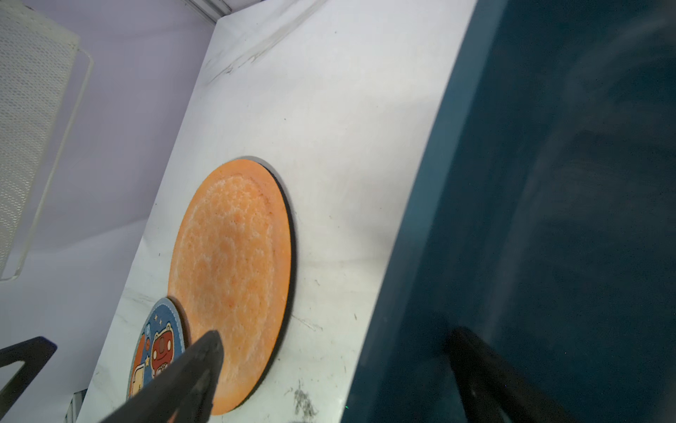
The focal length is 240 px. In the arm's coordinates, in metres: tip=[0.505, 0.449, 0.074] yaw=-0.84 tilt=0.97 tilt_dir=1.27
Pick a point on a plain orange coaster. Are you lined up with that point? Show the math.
Plain orange coaster: pixel (230, 274)
Where the gripper would land if lowered vertically: (387, 330)
Gap right in the picture ≈ -0.150 m
Gap up in the picture ≈ 0.032 m
Picture right, in the arm's axes = (cos(yaw), sin(yaw)) = (cos(-0.84), sin(-0.84)) = (0.667, -0.745)
Picture up, in the arm's axes = (-sin(yaw), cos(yaw)) = (0.745, 0.667)
Move = gap right × picture right + gap up × picture up = -0.150 × (0.667, -0.745) + 0.032 × (0.745, 0.667) = (-0.076, 0.133) m
Goal = tip + move = (0.505, 0.449) + (-0.076, 0.133) = (0.429, 0.582) m
Distance to move = √((-0.076)² + 0.133²) = 0.153 m
Lined up (within 0.02 m)? 0.153 ≥ 0.02, so no
